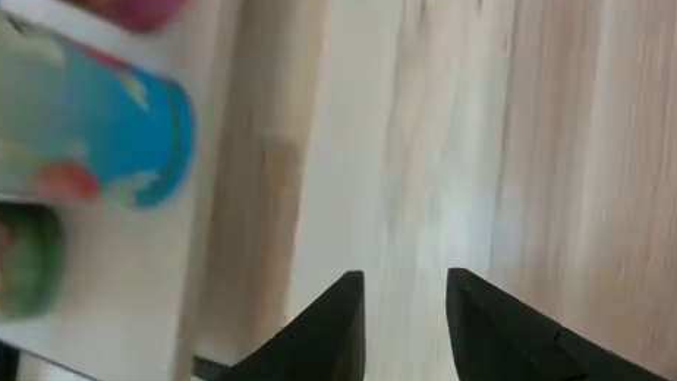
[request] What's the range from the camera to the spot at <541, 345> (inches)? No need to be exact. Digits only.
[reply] 3
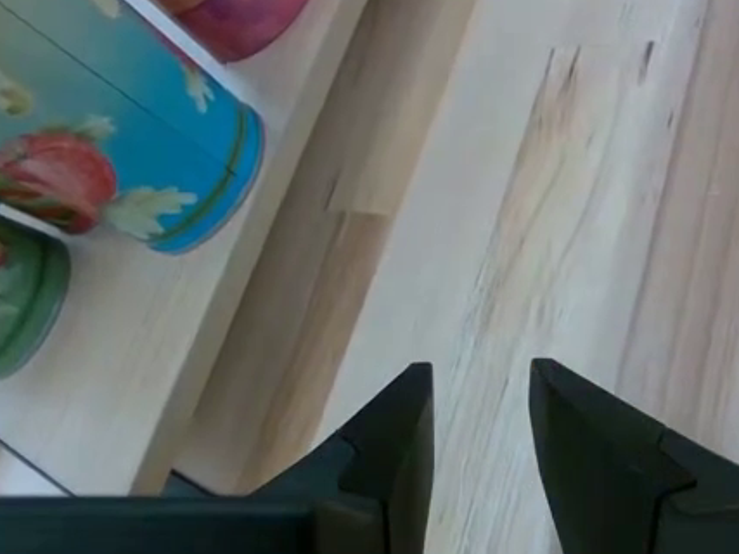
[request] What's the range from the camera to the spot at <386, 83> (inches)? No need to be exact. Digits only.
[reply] 10
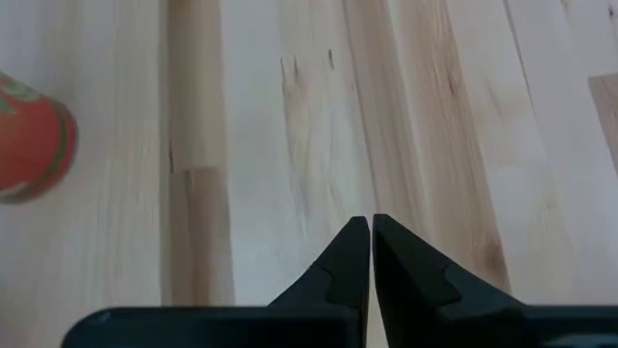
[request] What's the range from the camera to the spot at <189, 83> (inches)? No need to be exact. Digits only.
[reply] 11
